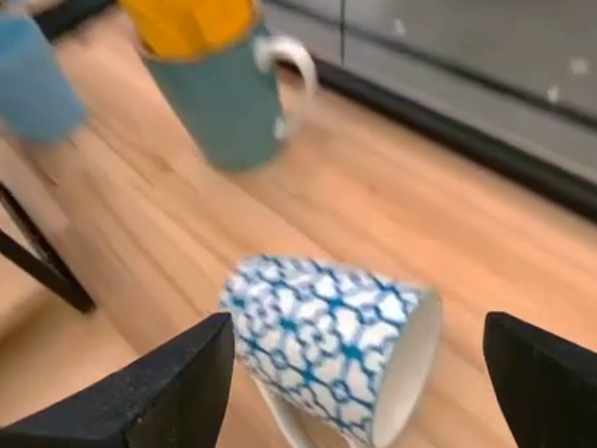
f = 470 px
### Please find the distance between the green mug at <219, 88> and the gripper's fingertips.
I estimate 27.3 cm.

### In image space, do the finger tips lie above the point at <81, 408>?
Yes.

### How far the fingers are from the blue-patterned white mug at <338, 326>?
roughly 9.7 cm

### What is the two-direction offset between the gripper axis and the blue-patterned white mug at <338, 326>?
It's 0.3 cm to the left and 4.7 cm down in the gripper's frame.

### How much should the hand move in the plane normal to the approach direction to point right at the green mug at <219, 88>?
The in-plane displacement from the gripper axis to the green mug at <219, 88> amounts to 8.3 cm to the left and 4.6 cm up.

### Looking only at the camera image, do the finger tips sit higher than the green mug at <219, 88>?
No.

